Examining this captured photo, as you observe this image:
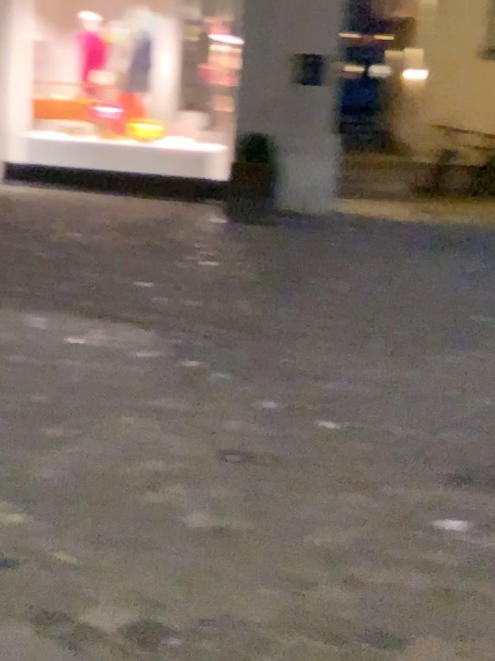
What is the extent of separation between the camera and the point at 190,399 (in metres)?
4.43

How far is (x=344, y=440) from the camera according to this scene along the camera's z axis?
4.11m

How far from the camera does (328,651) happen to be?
262 cm

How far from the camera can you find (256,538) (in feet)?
10.5

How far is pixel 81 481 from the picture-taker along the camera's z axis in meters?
3.54

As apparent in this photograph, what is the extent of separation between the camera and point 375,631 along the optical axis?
272 cm

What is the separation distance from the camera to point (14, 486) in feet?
11.3

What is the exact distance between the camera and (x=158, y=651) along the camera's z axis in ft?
8.46
